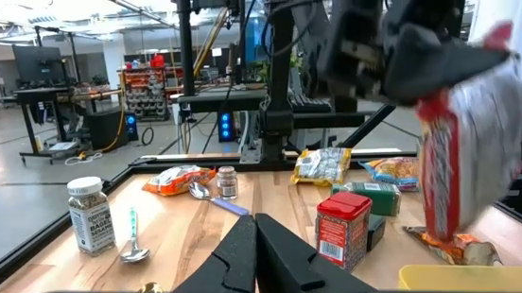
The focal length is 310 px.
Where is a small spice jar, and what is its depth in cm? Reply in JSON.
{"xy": [88, 202], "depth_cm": 42.8}
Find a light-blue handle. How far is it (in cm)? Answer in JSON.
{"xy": [229, 208], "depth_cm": 56.2}
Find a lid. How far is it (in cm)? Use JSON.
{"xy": [345, 204], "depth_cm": 37.0}
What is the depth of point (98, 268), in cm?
41.5
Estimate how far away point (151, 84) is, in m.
4.927
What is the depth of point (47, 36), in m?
4.771
